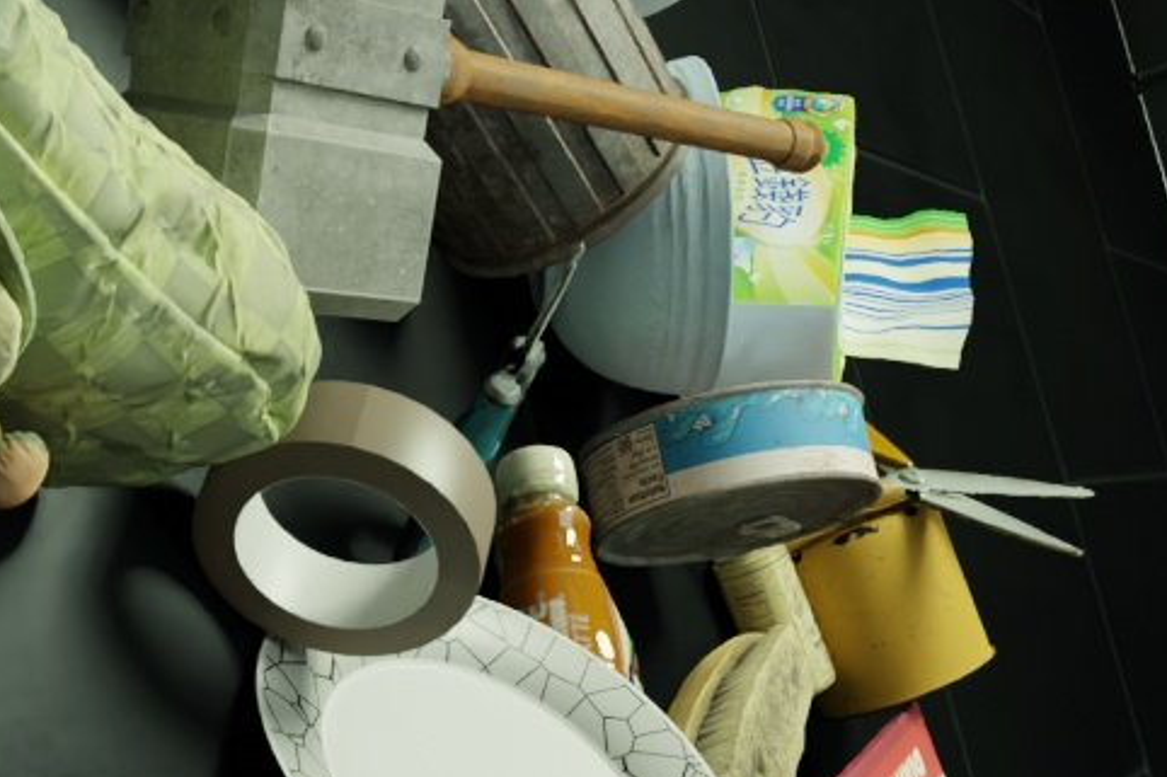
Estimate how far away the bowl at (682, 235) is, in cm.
98.3
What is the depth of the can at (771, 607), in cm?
111.5
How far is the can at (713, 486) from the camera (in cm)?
97.9
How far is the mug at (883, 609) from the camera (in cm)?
117.7
